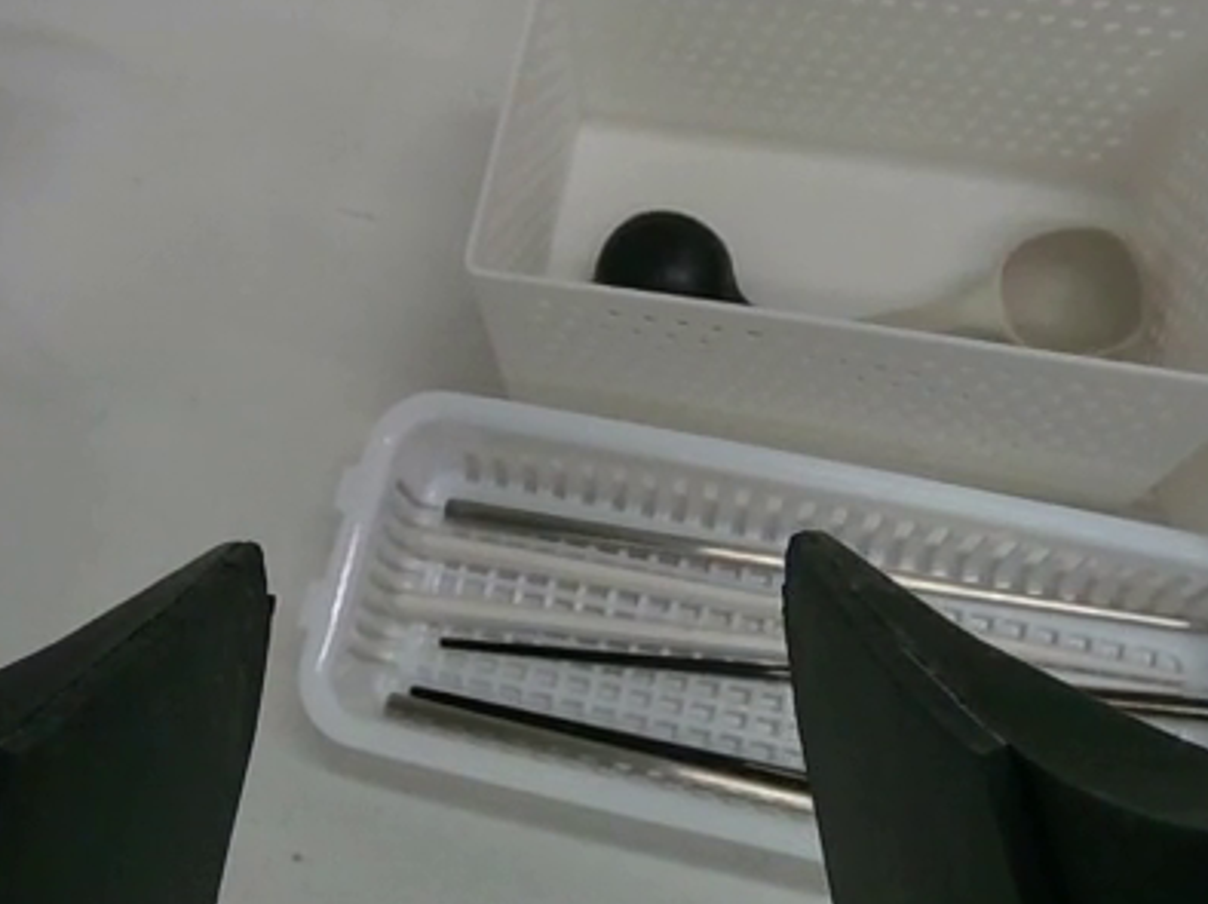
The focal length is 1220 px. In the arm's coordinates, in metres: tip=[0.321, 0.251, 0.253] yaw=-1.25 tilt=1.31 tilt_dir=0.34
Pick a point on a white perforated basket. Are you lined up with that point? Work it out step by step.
White perforated basket: pixel (347, 629)
Spot straight below the gripper: (615, 786)
Error right in the picture ≈ -0.074 m
Error up in the picture ≈ 0.043 m
Picture right, in the arm's axes = (cos(yaw), sin(yaw)) = (cos(-1.25), sin(-1.25)) = (0.315, -0.949)
Picture up, in the arm's axes = (-sin(yaw), cos(yaw)) = (0.949, 0.315)
Move = error right × picture right + error up × picture up = -0.074 × (0.315, -0.949) + 0.043 × (0.949, 0.315) = (0.017, 0.084) m
New position = tip + move = (0.321, 0.251) + (0.017, 0.084) = (0.338, 0.335) m
Distance to move = √(0.017² + 0.084²) = 0.086 m
Lined up (within 0.02 m)? 0.086 ≥ 0.02, so no
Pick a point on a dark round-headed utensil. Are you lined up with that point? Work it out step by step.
Dark round-headed utensil: pixel (669, 252)
Spot straight below the gripper: (615, 786)
Error right in the picture ≈ 0.022 m
Error up in the picture ≈ 0.159 m
Picture right, in the arm's axes = (cos(yaw), sin(yaw)) = (cos(-1.25), sin(-1.25)) = (0.315, -0.949)
Picture up, in the arm's axes = (-sin(yaw), cos(yaw)) = (0.949, 0.315)
Move = error right × picture right + error up × picture up = 0.022 × (0.315, -0.949) + 0.159 × (0.949, 0.315) = (0.158, 0.029) m
New position = tip + move = (0.321, 0.251) + (0.158, 0.029) = (0.479, 0.280) m
Distance to move = √(0.158² + 0.029²) = 0.161 m
Lined up (within 0.02 m)? 0.161 ≥ 0.02, so no
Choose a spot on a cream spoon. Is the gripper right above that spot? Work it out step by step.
Cream spoon: pixel (1059, 292)
Spot straight below the gripper: (615, 786)
Error right in the picture ≈ 0.142 m
Error up in the picture ≈ 0.143 m
Picture right, in the arm's axes = (cos(yaw), sin(yaw)) = (cos(-1.25), sin(-1.25)) = (0.315, -0.949)
Picture up, in the arm's axes = (-sin(yaw), cos(yaw)) = (0.949, 0.315)
Move = error right × picture right + error up × picture up = 0.142 × (0.315, -0.949) + 0.143 × (0.949, 0.315) = (0.180, -0.090) m
New position = tip + move = (0.321, 0.251) + (0.180, -0.090) = (0.501, 0.161) m
Distance to move = √(0.180² + (-0.090)²) = 0.201 m
Lined up (within 0.02 m)? 0.201 ≥ 0.02, so no
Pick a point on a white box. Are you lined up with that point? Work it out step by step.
White box: pixel (902, 59)
Spot straight below the gripper: (615, 786)
Error right in the picture ≈ 0.098 m
Error up in the picture ≈ 0.212 m
Picture right, in the arm's axes = (cos(yaw), sin(yaw)) = (cos(-1.25), sin(-1.25)) = (0.315, -0.949)
Picture up, in the arm's axes = (-sin(yaw), cos(yaw)) = (0.949, 0.315)
Move = error right × picture right + error up × picture up = 0.098 × (0.315, -0.949) + 0.212 × (0.949, 0.315) = (0.232, -0.026) m
New position = tip + move = (0.321, 0.251) + (0.232, -0.026) = (0.553, 0.225) m
Distance to move = √(0.232² + (-0.026)²) = 0.233 m
Lined up (within 0.02 m)? 0.233 ≥ 0.02, so no
